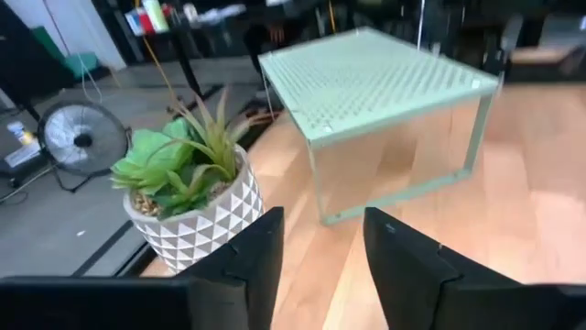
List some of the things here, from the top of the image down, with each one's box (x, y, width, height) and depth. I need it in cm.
light green metal shelf: [260, 28, 238, 117]; 38.0 cm
potted succulent plant: [112, 90, 152, 183]; 26.2 cm
black fan: [38, 101, 90, 79]; 204.4 cm

